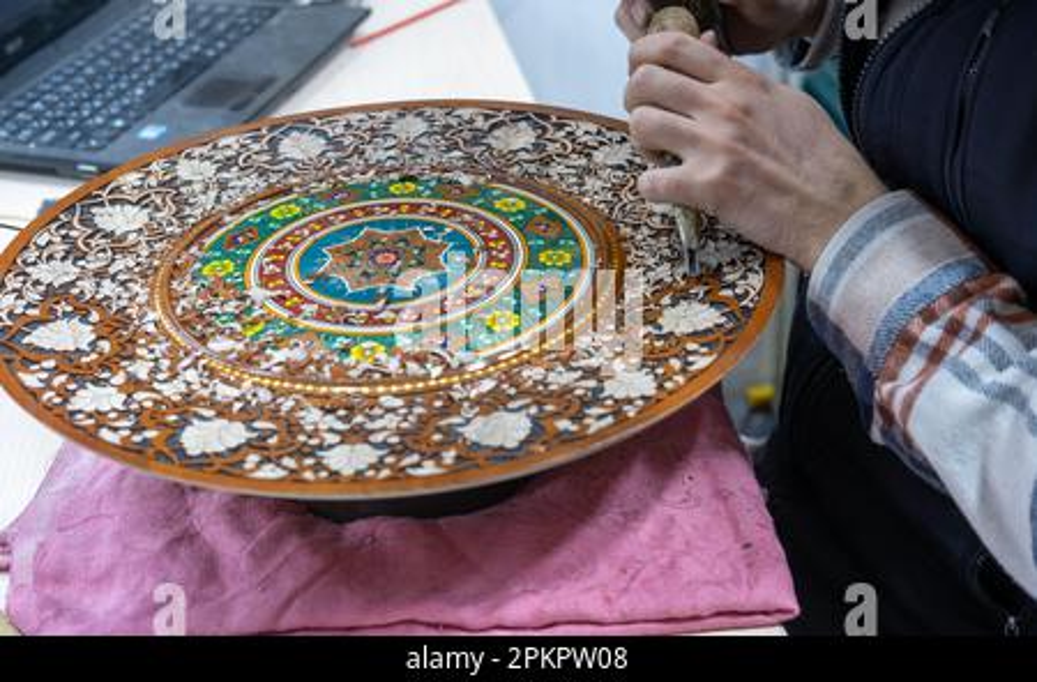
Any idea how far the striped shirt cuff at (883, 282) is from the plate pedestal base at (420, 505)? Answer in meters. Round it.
0.26 m
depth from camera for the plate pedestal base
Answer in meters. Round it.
0.85 m
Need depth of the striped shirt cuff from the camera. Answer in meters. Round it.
0.89 m
